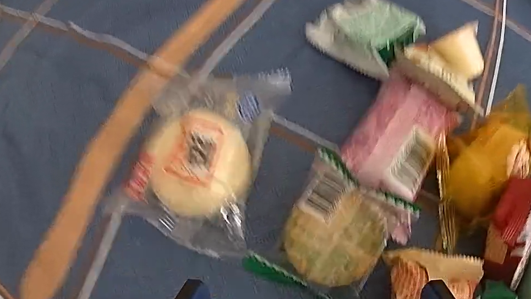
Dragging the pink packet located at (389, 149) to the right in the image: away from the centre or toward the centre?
Away from the centre.
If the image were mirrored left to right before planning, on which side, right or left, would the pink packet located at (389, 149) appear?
Left.
